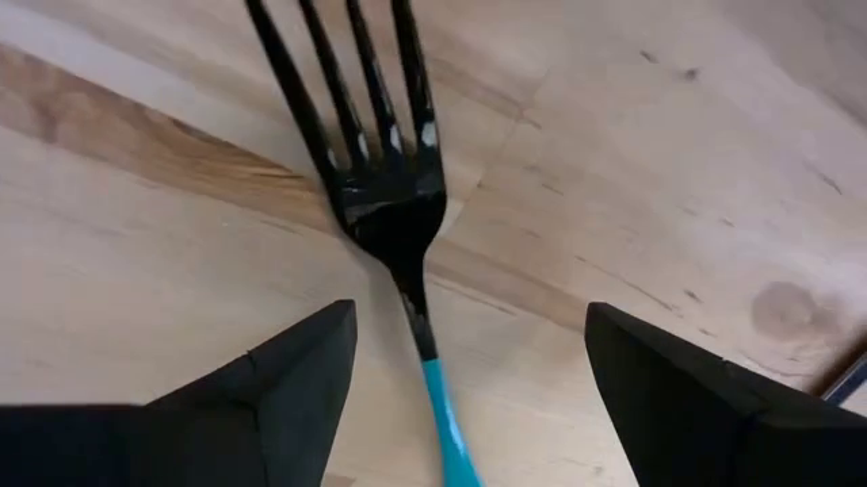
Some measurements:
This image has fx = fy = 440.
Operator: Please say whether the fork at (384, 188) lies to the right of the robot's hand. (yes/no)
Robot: no
